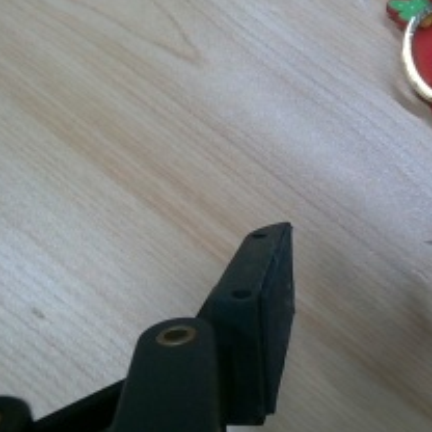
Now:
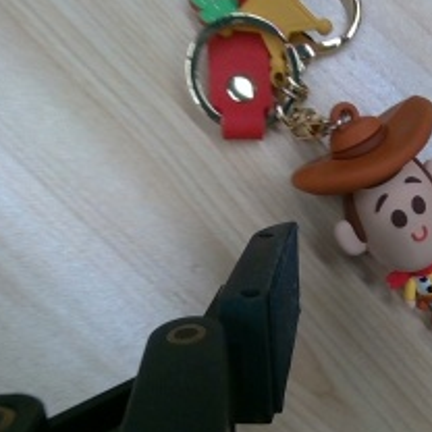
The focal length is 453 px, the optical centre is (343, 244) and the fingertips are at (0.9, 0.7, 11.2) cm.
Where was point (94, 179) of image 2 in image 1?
[325, 170]
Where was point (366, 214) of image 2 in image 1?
out of view
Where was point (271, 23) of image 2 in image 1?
out of view
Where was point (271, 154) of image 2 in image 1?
out of view
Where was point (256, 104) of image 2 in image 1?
out of view
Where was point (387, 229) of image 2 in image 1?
out of view
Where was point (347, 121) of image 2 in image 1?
out of view
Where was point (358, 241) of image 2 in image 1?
out of view
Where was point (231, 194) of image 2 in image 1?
out of view
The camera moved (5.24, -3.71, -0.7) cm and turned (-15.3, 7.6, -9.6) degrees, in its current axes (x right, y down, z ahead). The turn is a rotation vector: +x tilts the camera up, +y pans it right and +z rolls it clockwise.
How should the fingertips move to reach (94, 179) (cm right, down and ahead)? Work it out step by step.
Match in image 1: (325, 170)
Lens distortion: small
Without the rotation = (325, 170) rotated by (15.3, -7.6, 9.6) degrees = (285, 28)
Shift in x = 285 - 94 = 191 px
Pixels from centre = 285 - 343 = -58 px
Depth = (focal length * move right - pixels from centre * move ahead) / shift = (453 * 5.24 - (-58) * (-0.7)) / 191 = (2373.72 - 40.6) / 191 = 2333.12 / 191 = 12.2 cm
Right of the camera = (x - centre x) * depth / focal length = (94 - 343) * 12.2 / 453 = -6.7 cm
Down from the camera = (y - centre y) * depth / focal length = (179 - 244) * 12.2 / 453 = -1.8 cm
From the fingertips = (right, down, depth) - fingertips = (-6.7, -1.8, 12.2) - (0.9, 0.7, 11.2) = (-7.6, -2.5, 1.0) cm
Would closing now pinch that exact spot? no
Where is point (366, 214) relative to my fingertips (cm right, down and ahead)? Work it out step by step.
Match in image 1: out of view, so can't triangulate
Depth by eye: about 12.2 cm
Right of the camera = (x - centre x) * depth / focal length = (366 - 343) * 12.2 / 453 = 0.6 cm
Down from the camera = (y - centre y) * depth / focal length = (214 - 244) * 12.2 / 453 = -0.8 cm
From the fingertips = (right, down, depth) - fingertips = (0.6, -0.8, 12.2) - (0.9, 0.7, 11.2) = (-0.3, -1.5, 1.0) cm
Would closing now pinch that exact spot? maybe
